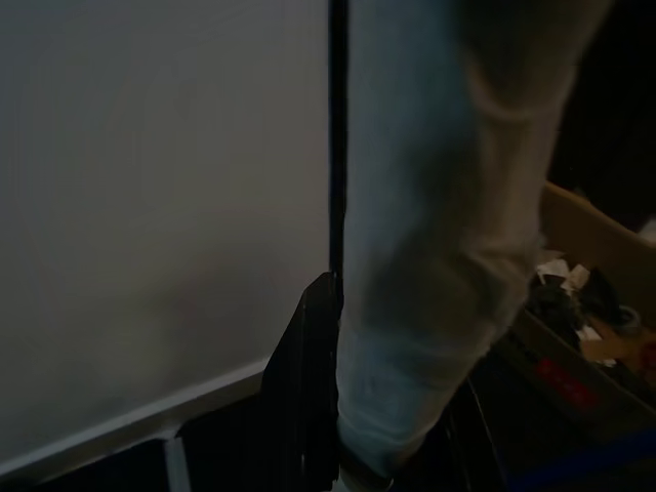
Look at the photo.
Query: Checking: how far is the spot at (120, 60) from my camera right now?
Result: Its depth is about 0.321 m.
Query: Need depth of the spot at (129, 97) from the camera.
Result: The camera is 0.344 m from the spot at (129, 97).
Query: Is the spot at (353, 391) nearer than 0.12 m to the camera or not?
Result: Yes.
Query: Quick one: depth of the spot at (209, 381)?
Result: That's 0.774 m.
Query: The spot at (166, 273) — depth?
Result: Looks like 0.509 m.
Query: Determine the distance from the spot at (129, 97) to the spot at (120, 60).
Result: Looks like 0.031 m.
